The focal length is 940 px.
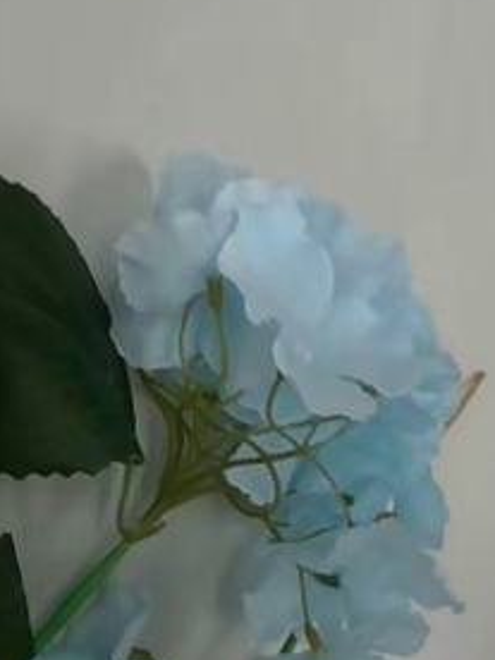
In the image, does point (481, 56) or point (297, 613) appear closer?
point (297, 613)

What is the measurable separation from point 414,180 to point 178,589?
0.184 meters

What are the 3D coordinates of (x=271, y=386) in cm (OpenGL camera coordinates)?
(0.6, -1.5, -25.1)

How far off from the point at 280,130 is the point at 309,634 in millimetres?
167

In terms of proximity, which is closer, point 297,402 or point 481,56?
point 297,402

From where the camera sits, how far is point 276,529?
28.2 centimetres

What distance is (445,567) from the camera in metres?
0.420

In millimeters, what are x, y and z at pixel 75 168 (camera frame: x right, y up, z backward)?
(-50, 47, -274)

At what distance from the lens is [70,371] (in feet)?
0.767

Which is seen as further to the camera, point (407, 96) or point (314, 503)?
point (407, 96)

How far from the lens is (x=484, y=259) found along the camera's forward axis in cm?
41.5

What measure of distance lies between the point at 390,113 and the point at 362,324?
0.491 ft

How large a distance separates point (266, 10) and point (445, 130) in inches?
4.18

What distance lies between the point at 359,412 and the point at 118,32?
0.136 meters

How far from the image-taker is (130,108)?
28.5cm

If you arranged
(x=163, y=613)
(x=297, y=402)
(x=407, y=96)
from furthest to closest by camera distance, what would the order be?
(x=407, y=96)
(x=163, y=613)
(x=297, y=402)

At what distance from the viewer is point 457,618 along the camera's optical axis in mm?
430

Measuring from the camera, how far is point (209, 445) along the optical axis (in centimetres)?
27.9

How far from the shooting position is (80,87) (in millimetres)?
273

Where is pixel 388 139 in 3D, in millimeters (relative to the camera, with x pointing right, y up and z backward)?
(54, 73, -364)

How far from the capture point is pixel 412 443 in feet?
0.917

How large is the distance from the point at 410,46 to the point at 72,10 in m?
0.151

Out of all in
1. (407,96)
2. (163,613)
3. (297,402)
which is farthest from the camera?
(407,96)
